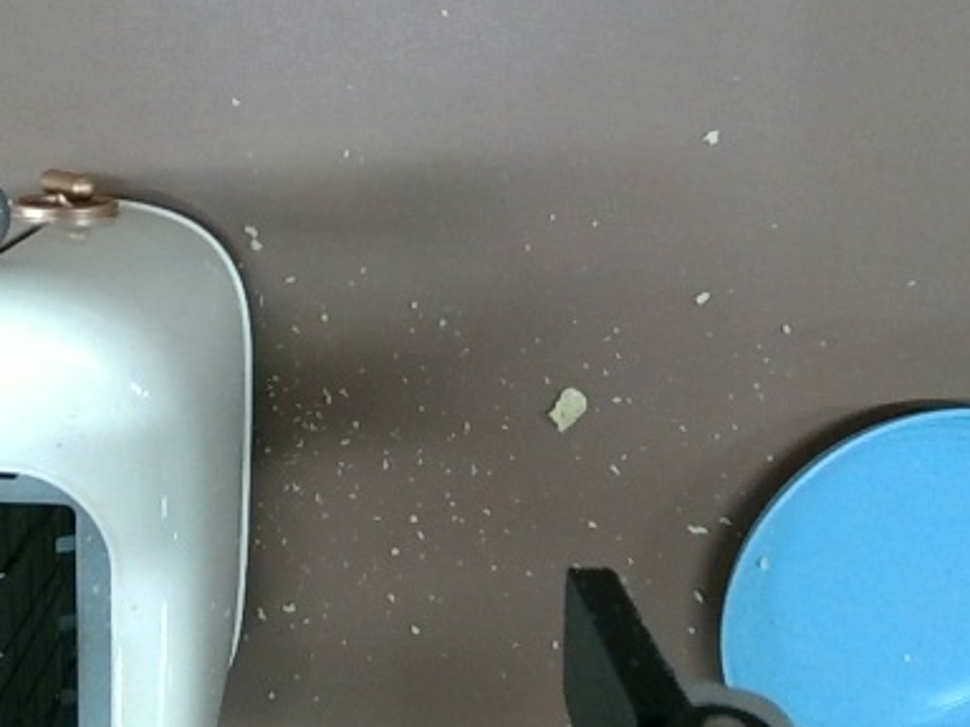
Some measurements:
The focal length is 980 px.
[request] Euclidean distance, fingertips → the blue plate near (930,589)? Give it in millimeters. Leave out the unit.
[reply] 406
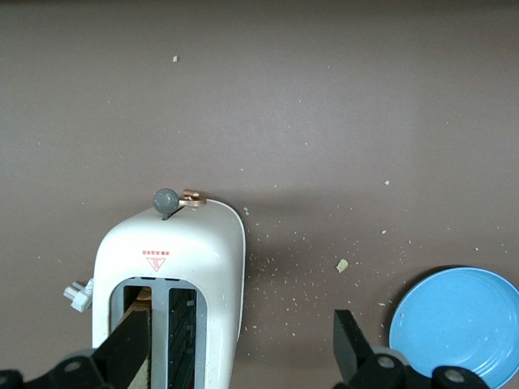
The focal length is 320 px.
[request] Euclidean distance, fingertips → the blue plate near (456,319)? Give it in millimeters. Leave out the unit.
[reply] 427
